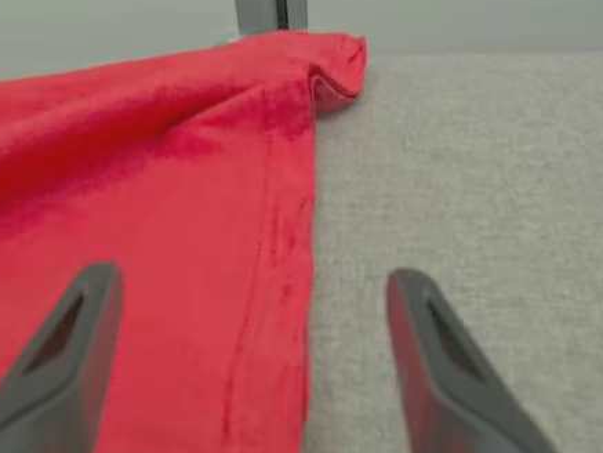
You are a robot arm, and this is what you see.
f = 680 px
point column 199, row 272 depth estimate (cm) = 20
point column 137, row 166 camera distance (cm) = 24
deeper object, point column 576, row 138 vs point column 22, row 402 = point column 576, row 138
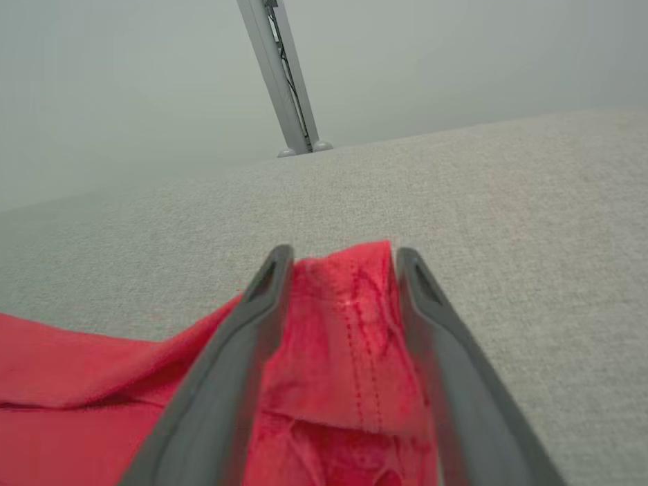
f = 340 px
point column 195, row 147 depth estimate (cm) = 67
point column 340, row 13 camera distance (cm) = 49
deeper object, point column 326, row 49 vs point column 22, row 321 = point column 326, row 49
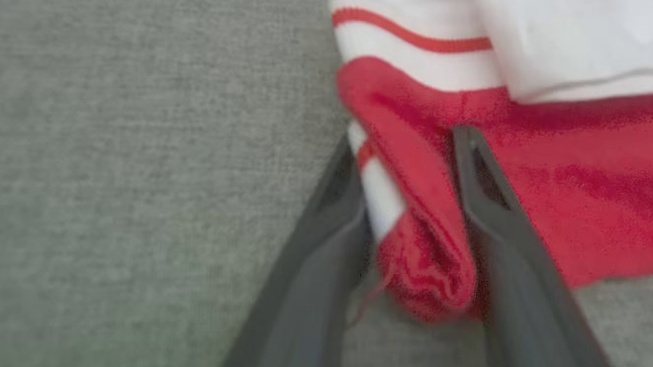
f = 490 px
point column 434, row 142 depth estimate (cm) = 10
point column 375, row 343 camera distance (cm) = 9
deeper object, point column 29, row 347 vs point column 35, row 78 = point column 35, row 78
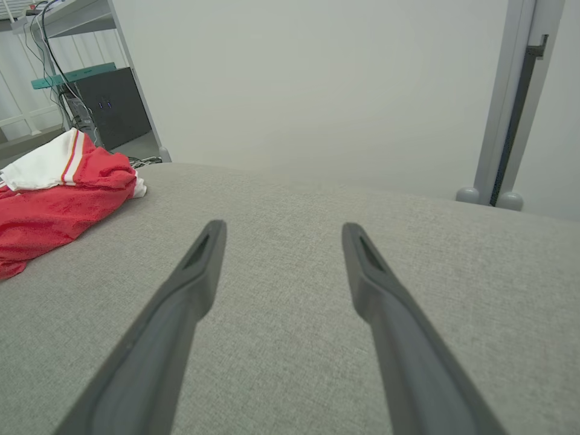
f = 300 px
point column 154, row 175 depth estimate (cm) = 52
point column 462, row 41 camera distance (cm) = 46
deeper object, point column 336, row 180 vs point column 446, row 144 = point column 336, row 180
